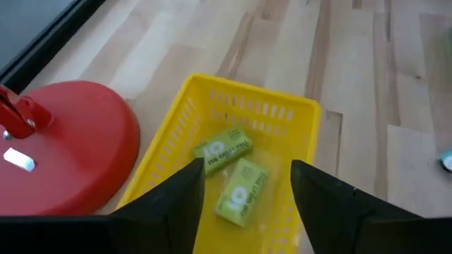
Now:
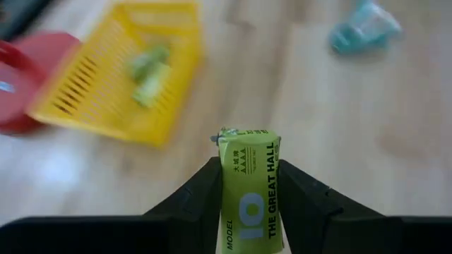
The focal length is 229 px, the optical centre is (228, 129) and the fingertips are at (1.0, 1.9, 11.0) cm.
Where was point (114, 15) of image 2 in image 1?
[187, 91]
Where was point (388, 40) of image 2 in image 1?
out of view
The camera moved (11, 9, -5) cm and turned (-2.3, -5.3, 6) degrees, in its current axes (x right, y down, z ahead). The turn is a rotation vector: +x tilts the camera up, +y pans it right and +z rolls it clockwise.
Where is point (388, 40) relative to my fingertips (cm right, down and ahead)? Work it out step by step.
In image 1: out of view, so can't triangulate
Depth ≈ 22.8 cm
Right of the camera ≈ 16.2 cm
Down from the camera ≈ -9.0 cm
From the fingertips = (right, down, depth) − fingertips = (16.2, -9.0, 22.8) − (1.0, 1.9, 11.0) = (15.2, -10.9, 11.8) cm
Between the fingers? no
